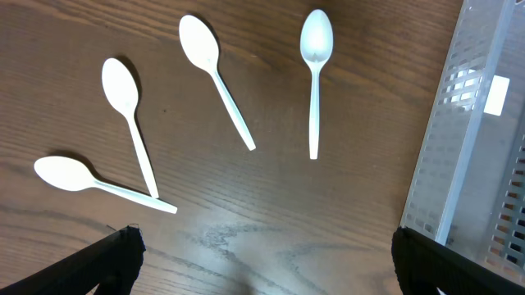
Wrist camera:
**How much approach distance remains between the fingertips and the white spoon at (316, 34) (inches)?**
10.1

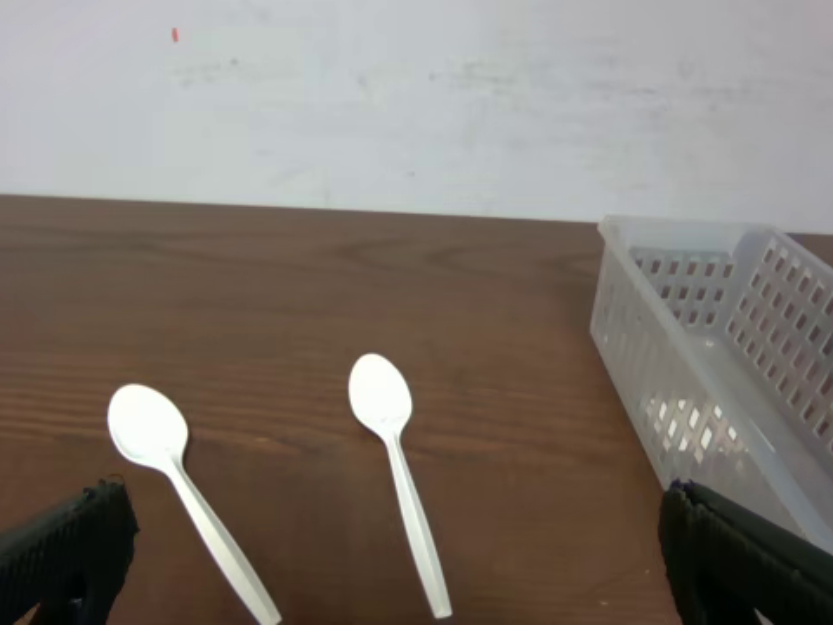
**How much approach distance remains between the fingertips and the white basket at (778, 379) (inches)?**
9.3

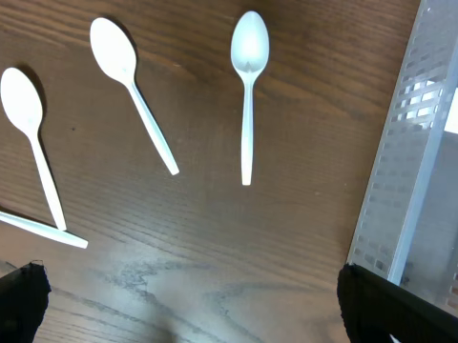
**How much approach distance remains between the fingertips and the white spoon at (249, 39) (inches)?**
10.1

